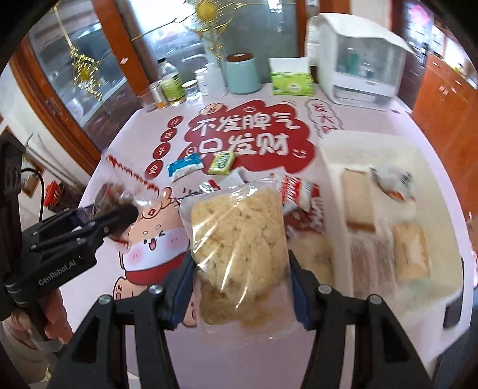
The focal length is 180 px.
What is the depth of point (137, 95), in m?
0.560
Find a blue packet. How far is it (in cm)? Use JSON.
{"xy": [185, 166], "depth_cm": 36.8}
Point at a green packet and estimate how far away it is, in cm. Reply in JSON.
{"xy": [221, 163], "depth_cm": 35.8}
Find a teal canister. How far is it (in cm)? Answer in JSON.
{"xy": [242, 73], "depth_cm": 45.8}
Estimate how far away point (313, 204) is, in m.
0.300
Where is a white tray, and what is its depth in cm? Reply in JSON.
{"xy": [331, 155], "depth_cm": 30.5}
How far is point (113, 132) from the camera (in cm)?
122.3
